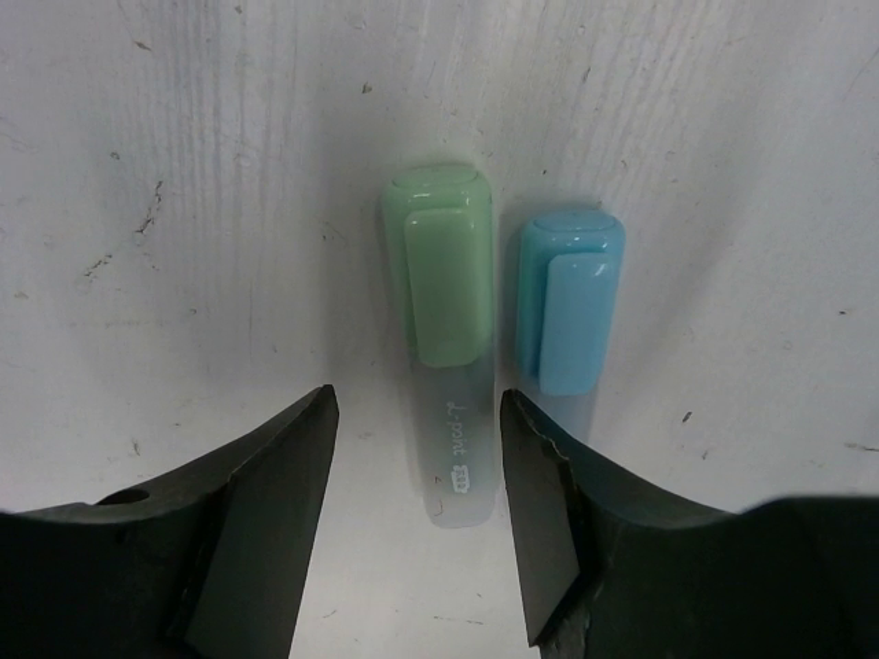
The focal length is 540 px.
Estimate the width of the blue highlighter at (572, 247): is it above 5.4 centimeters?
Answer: No
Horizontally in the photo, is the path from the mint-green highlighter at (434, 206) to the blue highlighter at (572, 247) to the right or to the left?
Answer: right
